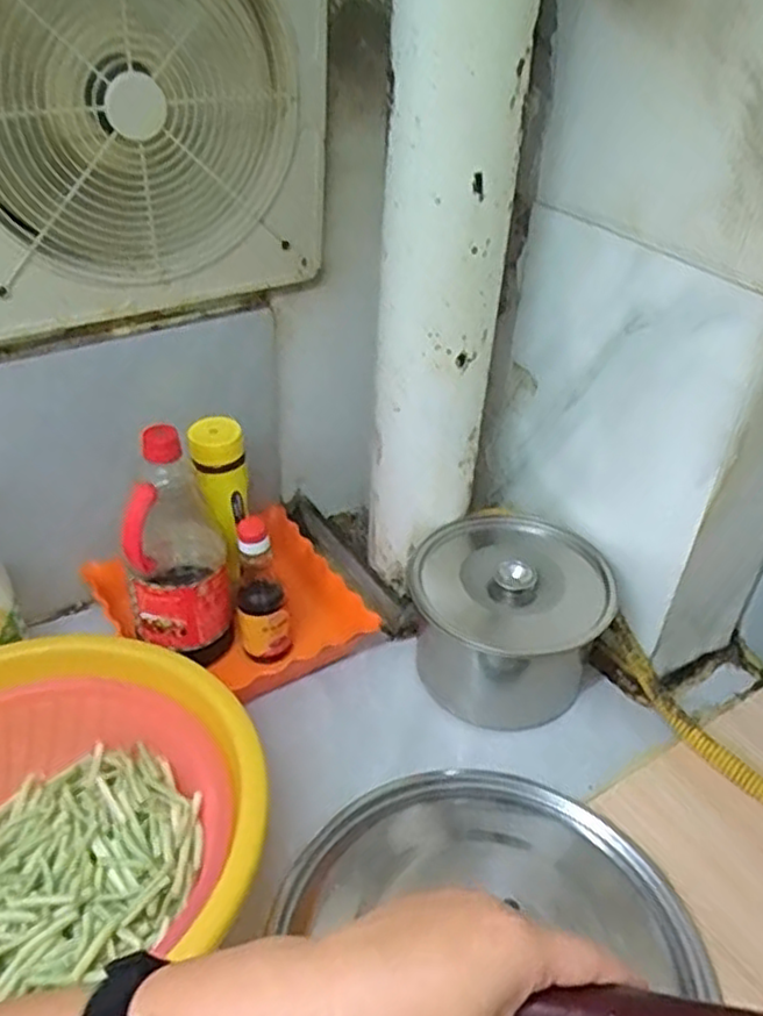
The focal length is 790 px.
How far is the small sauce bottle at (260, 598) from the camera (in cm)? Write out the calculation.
Opposite edges: (247, 516), (270, 663)
Real size ~ 14.9 cm
Apparent size = sqrt((270 - 247)**2 + (663 - 516)**2) = 149 px
Depth = focal length * real size / apparent size = 790 * 14.9 / 149 = 79.0 cm
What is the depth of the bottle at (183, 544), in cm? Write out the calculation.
Opposite edges: (160, 424), (200, 665)
Real size ~ 23.5 cm
Apparent size = sqrt((200 - 160)**2 + (665 - 424)**2) = 244 px
Depth = focal length * real size / apparent size = 790 * 23.5 / 244 = 76.1 cm
